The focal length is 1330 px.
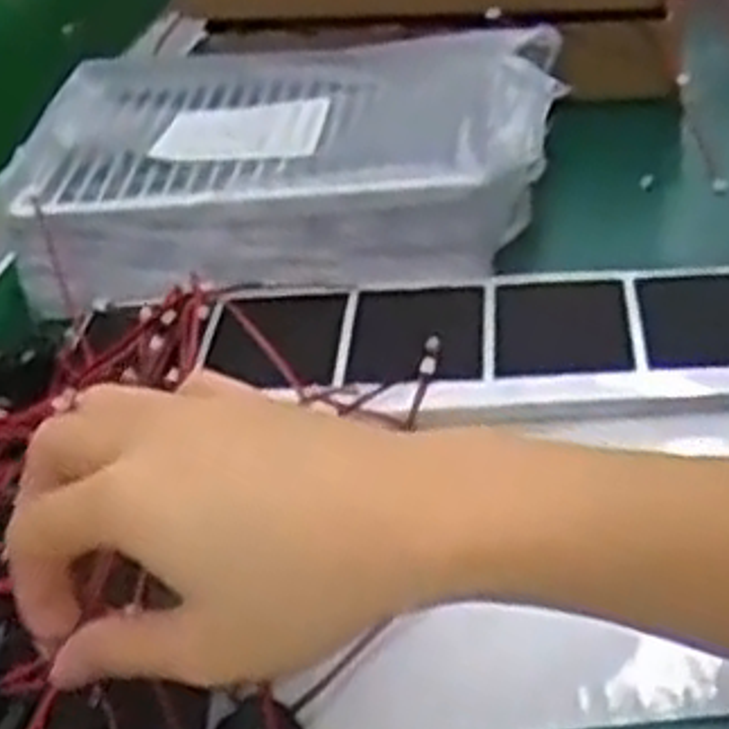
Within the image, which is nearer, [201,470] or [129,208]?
[201,470]

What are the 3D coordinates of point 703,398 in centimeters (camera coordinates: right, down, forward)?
(11.5, 1.1, 45.2)

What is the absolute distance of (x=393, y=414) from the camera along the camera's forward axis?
1.503 ft

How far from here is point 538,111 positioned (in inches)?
19.95

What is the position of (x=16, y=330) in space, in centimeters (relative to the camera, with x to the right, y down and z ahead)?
(-14.1, -1.4, 54.6)

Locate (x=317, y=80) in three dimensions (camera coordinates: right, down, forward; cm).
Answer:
(-2.2, -12.9, 59.5)

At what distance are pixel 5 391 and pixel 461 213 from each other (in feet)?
0.582

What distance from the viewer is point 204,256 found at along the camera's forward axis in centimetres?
52.3

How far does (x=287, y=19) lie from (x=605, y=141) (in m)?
0.175

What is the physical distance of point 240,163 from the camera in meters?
0.537

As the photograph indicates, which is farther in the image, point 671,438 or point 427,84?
point 427,84

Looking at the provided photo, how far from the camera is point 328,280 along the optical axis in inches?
20.59

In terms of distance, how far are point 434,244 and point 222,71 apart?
0.535 feet

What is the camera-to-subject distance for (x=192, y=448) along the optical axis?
325 millimetres

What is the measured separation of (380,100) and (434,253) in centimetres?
8.7

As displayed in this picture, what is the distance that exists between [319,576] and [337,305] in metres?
0.227

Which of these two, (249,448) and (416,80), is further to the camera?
(416,80)

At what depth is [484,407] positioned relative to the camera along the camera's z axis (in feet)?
1.498

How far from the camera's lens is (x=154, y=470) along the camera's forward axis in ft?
1.051

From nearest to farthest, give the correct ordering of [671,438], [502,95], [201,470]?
[201,470] < [671,438] < [502,95]

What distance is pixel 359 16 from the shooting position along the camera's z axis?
0.656 metres

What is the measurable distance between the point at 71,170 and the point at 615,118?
264 millimetres

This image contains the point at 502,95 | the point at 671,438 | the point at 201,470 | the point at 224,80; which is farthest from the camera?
the point at 224,80
